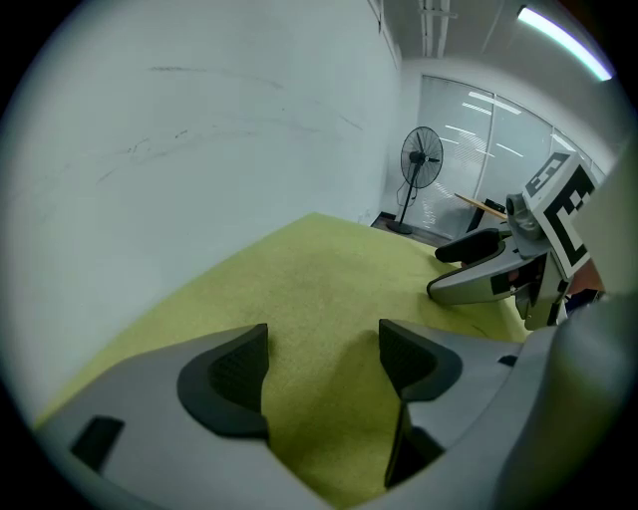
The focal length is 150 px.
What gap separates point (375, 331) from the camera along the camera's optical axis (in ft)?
0.386

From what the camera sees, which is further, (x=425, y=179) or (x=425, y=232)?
(x=425, y=232)

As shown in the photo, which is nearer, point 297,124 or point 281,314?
point 281,314

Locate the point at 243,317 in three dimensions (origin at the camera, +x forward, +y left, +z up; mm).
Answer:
(124, 71, -60)

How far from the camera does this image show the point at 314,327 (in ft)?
0.400

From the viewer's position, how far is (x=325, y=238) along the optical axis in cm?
21.7

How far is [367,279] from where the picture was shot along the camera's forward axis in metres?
0.157

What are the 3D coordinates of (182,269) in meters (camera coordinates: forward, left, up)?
(0.256, 0.296, -0.036)

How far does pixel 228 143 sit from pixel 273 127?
14.0 cm

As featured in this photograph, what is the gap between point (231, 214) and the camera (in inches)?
12.78

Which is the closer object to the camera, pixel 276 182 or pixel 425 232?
pixel 276 182

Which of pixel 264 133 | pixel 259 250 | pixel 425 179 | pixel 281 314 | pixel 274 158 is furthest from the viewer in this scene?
pixel 425 179

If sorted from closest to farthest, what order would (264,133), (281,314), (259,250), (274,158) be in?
(281,314) < (259,250) < (264,133) < (274,158)

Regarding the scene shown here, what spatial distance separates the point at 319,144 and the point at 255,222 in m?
0.387

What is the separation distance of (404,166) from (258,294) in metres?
2.156

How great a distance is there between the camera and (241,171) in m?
0.305

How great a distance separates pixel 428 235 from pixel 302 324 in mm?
2559

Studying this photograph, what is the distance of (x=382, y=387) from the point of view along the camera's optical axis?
87 mm

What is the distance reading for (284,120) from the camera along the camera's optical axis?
33.4cm

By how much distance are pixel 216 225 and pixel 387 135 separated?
1873 millimetres

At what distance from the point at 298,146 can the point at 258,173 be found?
18.0 cm

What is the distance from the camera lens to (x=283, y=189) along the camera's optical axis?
44.3 cm

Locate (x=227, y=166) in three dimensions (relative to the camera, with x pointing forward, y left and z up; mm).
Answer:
(271, 202, 187)
